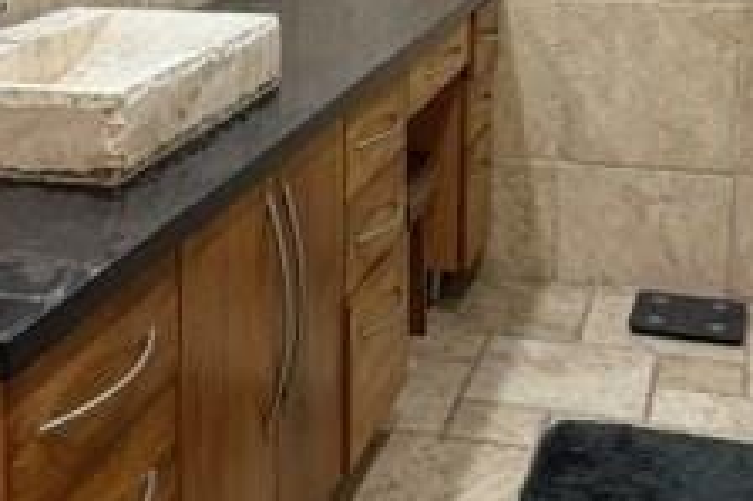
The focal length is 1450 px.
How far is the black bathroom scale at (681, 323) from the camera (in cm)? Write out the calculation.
Edges: (629, 312), (748, 326)
Real size ≈ 33.2 cm
Size in pixels = √((748 − 629)² + (326 − 312)²) = 120 px
Distance from the camera = focal length × real size / size in pixels = 1450 × 33.2 / 120 = 401.2 cm
